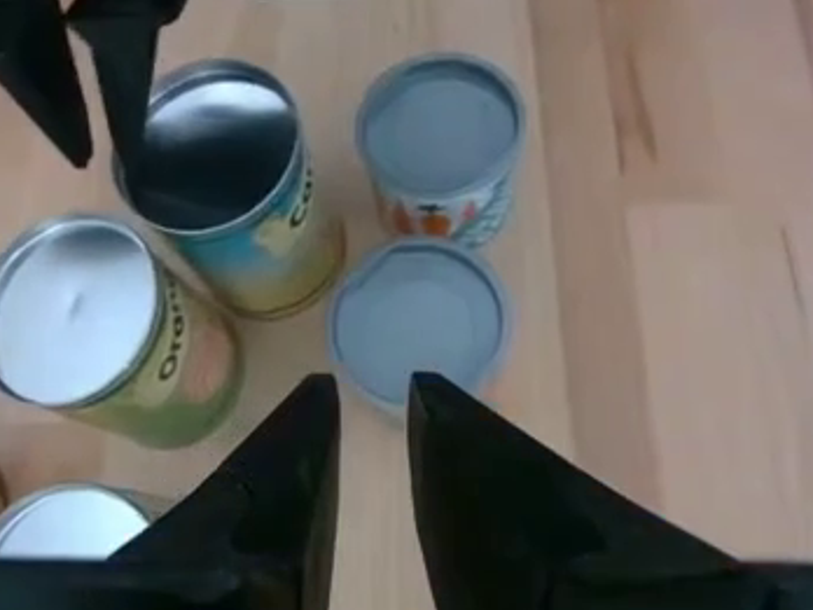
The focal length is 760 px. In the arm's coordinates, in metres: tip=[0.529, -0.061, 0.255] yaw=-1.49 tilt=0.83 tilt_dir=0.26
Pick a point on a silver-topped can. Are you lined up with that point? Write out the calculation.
Silver-topped can: pixel (440, 125)
Going straight down, the gripper lands at: (437, 567)
Gap right in the picture ≈ 0.018 m
Gap up in the picture ≈ 0.152 m
Picture right, in the arm's axes = (cos(yaw), sin(yaw)) = (cos(-1.49), sin(-1.49)) = (0.081, -0.997)
Picture up, in the arm's axes = (-sin(yaw), cos(yaw)) = (0.997, 0.081)
Move = gap right · picture right + gap up · picture up = 0.018 · (0.081, -0.997) + 0.152 · (0.997, 0.081) = (0.153, -0.006) m
Target = tip + move = (0.529, -0.061) + (0.153, -0.006) = (0.682, -0.067) m
Length of the move = √(0.153² + (-0.006)²) = 0.153 m
Lined up (within 0.02 m)? 0.153 ≥ 0.02, so no
